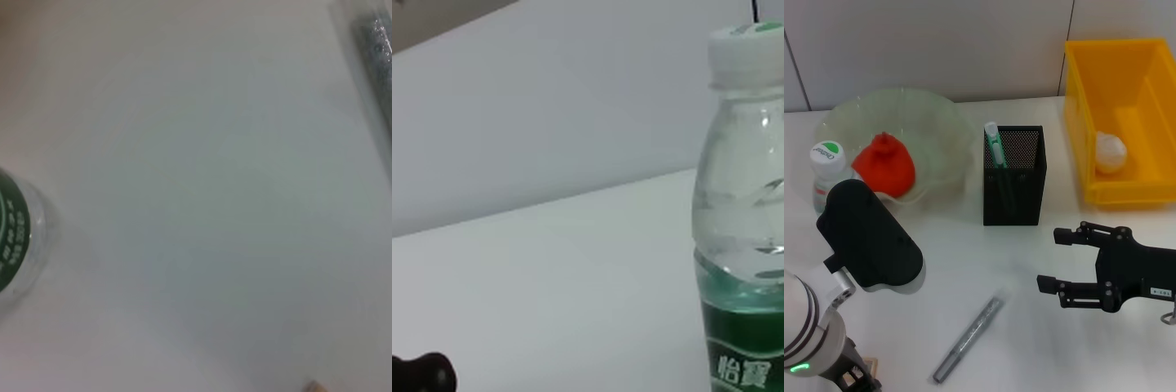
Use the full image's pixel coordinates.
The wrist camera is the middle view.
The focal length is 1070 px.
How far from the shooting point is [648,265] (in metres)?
0.702

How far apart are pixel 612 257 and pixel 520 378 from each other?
7.07 inches

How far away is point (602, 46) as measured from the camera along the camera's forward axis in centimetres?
89.2

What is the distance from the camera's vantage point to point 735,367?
0.389 m

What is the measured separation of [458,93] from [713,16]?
228mm

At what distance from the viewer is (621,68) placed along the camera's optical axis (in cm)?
90.2

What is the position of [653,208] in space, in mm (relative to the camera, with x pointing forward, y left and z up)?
(832, -50, -10)

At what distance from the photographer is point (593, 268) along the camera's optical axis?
0.710m

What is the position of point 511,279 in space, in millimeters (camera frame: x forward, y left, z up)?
(714, 49, -55)

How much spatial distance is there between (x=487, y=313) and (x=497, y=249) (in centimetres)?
12.8

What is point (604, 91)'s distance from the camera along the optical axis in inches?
35.49

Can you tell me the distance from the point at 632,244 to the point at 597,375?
21.0 centimetres

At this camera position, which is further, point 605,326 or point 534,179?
point 534,179

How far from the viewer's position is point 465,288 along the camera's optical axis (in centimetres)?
71.2

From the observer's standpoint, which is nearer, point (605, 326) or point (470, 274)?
point (605, 326)

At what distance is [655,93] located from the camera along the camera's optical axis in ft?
3.007

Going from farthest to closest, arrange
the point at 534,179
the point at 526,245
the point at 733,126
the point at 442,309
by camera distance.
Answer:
the point at 534,179
the point at 526,245
the point at 442,309
the point at 733,126
